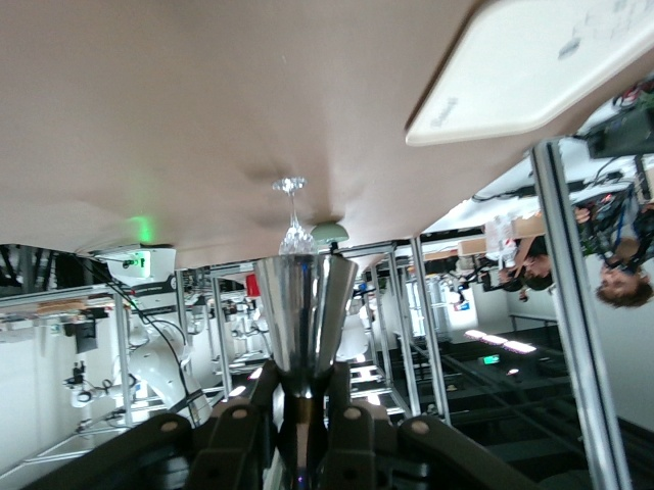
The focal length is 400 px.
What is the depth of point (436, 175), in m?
0.87
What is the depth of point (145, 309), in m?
1.18
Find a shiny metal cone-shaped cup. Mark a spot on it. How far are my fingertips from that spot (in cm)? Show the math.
Where the fingertips would meet: at (305, 399), depth ≈ 16.4 cm
Shiny metal cone-shaped cup: at (305, 288), depth ≈ 13.9 cm
Forward = object depth - fingertip depth = 13.9 - 16.4 = -2.5 cm
Right of the fingertips ≈ 0.1 cm
Down from the fingertips ≈ -4.9 cm
Straight-line distance = √(forward² + right² + down²) = √((-2.5)² + 0.1² + (-4.9)²) = 5.5 cm
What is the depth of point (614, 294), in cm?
194.0
